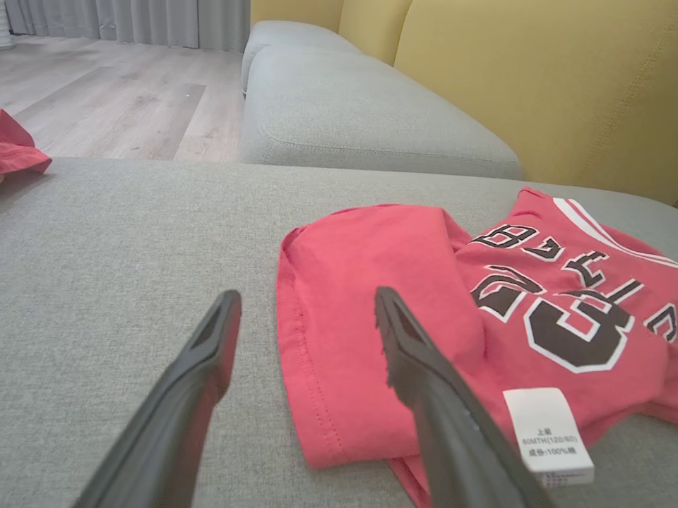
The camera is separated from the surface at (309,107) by 694 millimeters.
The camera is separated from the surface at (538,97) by 777 millimeters.
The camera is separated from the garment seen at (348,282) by 219 millimeters.
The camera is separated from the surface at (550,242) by 265 millimeters.
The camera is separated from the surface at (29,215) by 258 millimeters.
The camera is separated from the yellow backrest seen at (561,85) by 724 millimeters.
